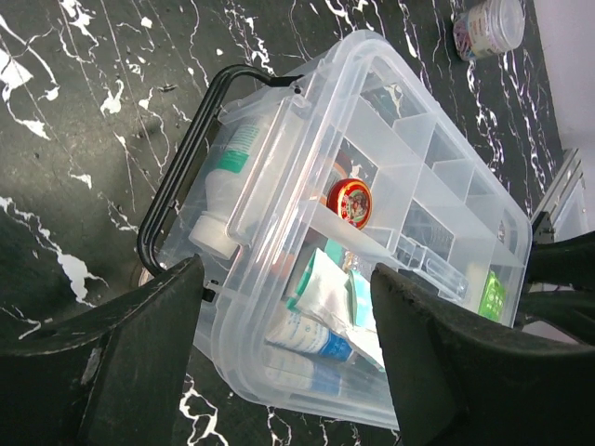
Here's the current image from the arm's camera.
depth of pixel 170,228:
9.2 in
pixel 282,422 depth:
11.6 in
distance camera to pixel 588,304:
8.8 in
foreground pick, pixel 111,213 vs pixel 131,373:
Pixel 131,373
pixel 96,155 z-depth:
8.1 in
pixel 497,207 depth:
9.5 in
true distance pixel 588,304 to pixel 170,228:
10.5 in
